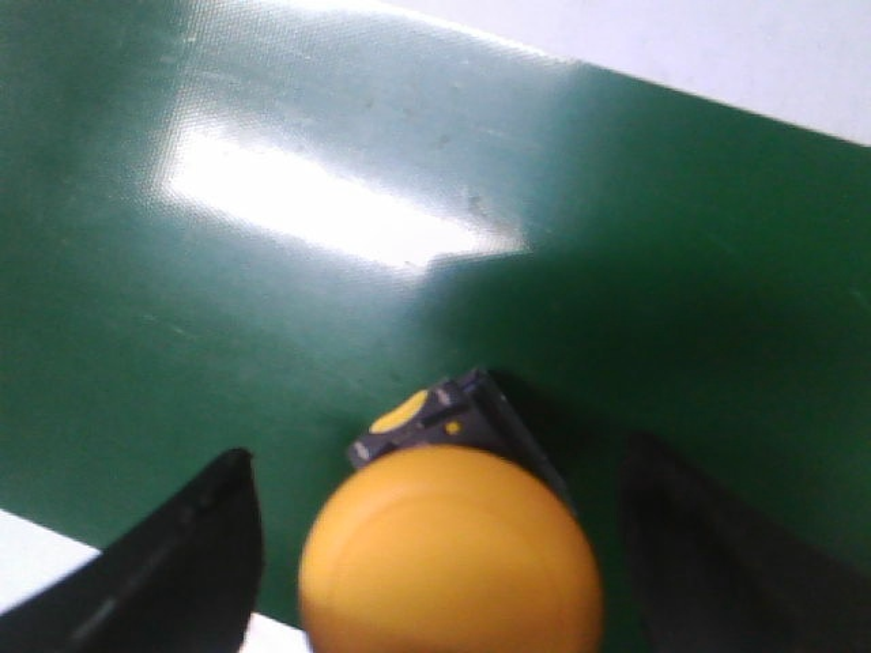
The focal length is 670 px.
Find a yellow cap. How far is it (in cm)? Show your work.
Position in the image: (452, 555)
Edges: (304, 548), (591, 548)
Size in pixels = 591 - 304 = 287 px
Physical size ~ 4.3 cm
Distance from the camera = focal length * physical size / size in pixels = 670 * 4.3 / 287 = 10.0 cm
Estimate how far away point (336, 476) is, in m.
0.162
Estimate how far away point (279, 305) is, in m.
0.162
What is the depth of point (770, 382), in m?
0.151
